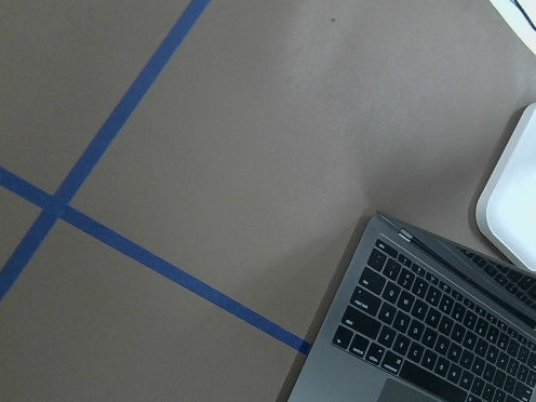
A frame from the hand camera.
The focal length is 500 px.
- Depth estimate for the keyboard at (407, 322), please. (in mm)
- 467 millimetres
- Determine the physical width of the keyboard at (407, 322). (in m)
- 0.103 metres
